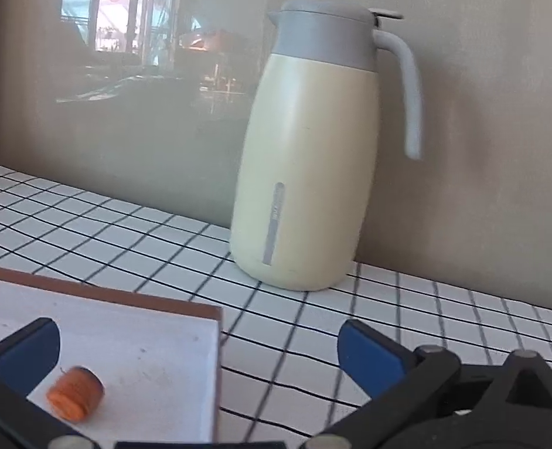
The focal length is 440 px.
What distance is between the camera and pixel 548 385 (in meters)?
0.076

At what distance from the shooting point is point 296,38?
0.365 m

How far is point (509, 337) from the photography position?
40.5 centimetres

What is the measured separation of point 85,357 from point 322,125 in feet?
0.880

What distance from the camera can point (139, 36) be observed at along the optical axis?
1.732 ft

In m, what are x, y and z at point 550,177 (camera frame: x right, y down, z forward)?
(0.343, -0.055, 0.461)

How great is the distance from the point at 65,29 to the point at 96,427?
22.11 inches

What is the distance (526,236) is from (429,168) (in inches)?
6.19

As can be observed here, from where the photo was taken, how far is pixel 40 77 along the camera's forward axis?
58.1cm

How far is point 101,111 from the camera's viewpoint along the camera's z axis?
57.6cm

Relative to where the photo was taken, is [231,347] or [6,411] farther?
[231,347]

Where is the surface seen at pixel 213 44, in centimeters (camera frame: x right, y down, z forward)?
(-7.3, -22.5, 51.2)

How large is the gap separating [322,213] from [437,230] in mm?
198

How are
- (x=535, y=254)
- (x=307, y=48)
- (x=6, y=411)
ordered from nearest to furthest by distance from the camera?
(x=6, y=411) < (x=307, y=48) < (x=535, y=254)

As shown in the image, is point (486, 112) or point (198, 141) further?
point (198, 141)

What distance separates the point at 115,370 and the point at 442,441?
0.261 meters

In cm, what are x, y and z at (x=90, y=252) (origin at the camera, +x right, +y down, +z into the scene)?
(-18.9, 2.9, 42.0)

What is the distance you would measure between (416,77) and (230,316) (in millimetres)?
265

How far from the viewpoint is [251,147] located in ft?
1.338

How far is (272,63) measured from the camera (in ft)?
1.278

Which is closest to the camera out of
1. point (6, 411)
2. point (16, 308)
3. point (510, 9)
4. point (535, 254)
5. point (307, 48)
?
point (6, 411)

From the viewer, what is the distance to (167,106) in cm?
55.1

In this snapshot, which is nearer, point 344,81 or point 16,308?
point 16,308
